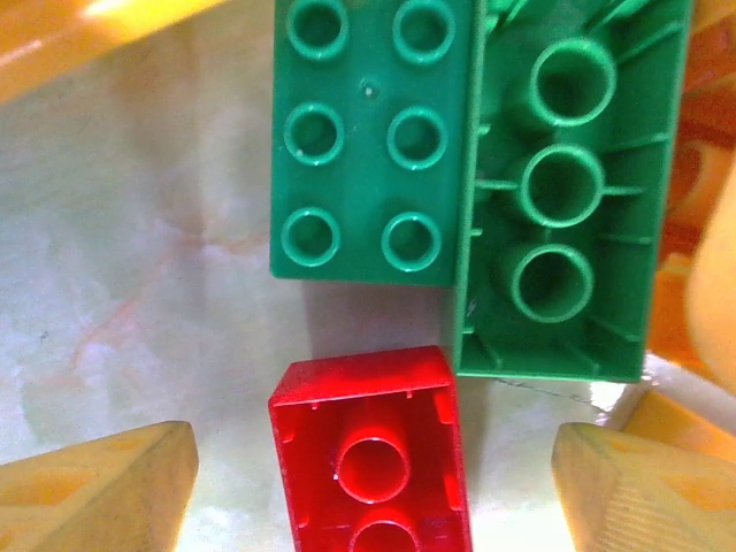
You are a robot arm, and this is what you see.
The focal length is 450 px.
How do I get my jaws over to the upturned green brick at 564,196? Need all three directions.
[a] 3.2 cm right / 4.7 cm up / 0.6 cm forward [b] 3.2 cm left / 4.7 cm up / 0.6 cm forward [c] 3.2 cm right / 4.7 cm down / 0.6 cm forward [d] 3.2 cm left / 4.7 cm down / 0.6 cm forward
a
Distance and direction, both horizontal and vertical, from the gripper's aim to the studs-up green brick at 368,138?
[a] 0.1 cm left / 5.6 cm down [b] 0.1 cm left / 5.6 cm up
b
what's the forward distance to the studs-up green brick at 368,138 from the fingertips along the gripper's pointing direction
0.5 cm
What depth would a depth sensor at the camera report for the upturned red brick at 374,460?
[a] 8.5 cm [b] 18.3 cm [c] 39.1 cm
a
